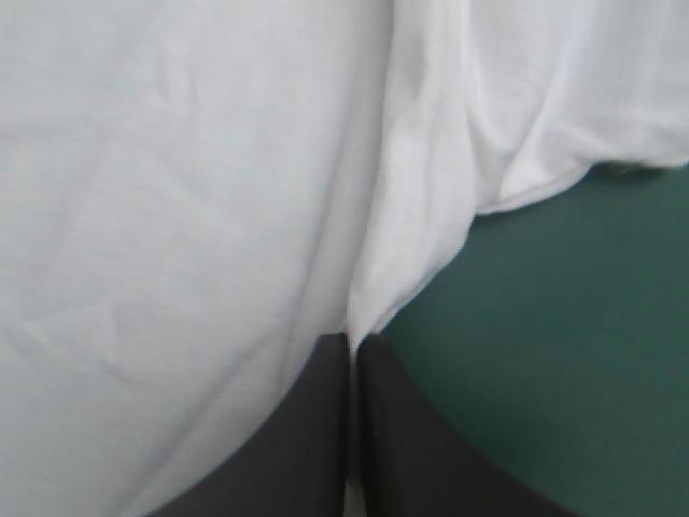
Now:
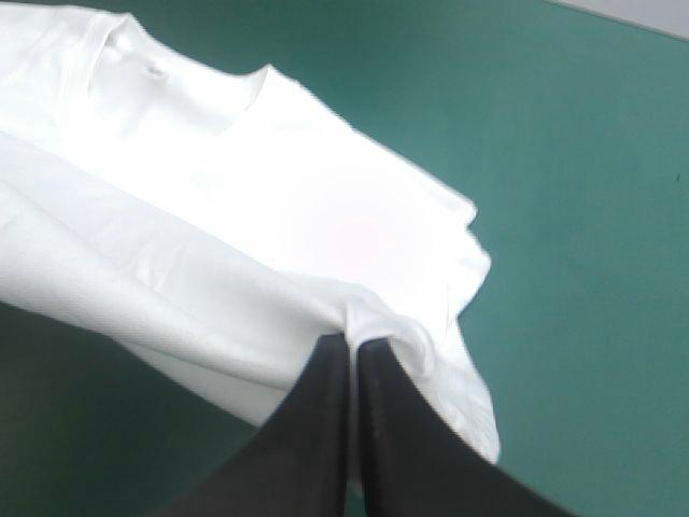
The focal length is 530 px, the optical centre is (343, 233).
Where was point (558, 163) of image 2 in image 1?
out of view
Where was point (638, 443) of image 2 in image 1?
out of view
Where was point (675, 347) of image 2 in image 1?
out of view
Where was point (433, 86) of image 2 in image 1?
out of view
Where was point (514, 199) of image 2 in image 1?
out of view
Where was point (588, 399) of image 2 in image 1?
out of view
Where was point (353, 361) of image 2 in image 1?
on the gripper
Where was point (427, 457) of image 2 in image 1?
on the gripper
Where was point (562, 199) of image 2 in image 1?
out of view
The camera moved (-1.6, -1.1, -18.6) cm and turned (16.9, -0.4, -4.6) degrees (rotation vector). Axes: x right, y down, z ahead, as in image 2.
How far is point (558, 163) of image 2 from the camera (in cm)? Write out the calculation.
Same point in image 1: out of view, so can't triangulate
Estimated depth ≈ 38.4 cm
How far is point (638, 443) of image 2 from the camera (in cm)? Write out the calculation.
Same point in image 1: out of view, so can't triangulate
Estimated depth ≈ 29.9 cm
